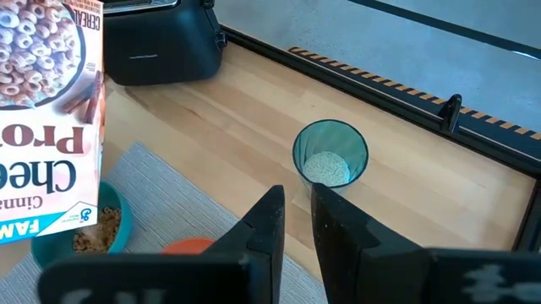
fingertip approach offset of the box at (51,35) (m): 0.251
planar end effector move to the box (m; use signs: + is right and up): [-0.268, 0.073]
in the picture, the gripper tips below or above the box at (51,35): below
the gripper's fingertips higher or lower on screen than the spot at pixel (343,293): higher
